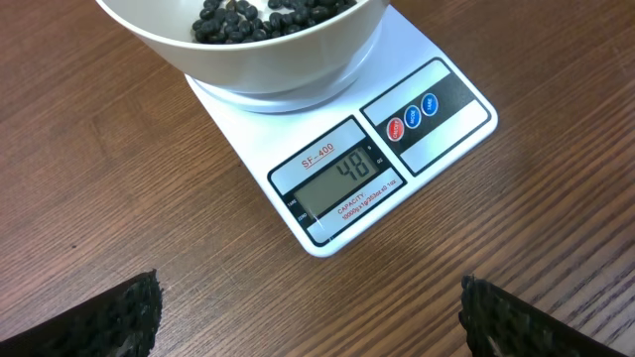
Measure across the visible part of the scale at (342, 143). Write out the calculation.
Physical size ≈ 15.0 cm
Opposite edges: (250, 172), (430, 42)
Apparent size = √((430 - 250)² + (172 - 42)²) = 222 px
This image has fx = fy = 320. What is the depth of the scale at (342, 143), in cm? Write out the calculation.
Depth = focal length × physical size / apparent size = 320 × 15.0 / 222 = 21.6 cm
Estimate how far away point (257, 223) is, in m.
0.213
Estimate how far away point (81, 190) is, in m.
0.229
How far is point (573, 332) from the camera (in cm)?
6.4
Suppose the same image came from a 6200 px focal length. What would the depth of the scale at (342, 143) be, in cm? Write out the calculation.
Depth = focal length × physical size / apparent size = 6200 × 15.0 / 222 = 418.9 cm
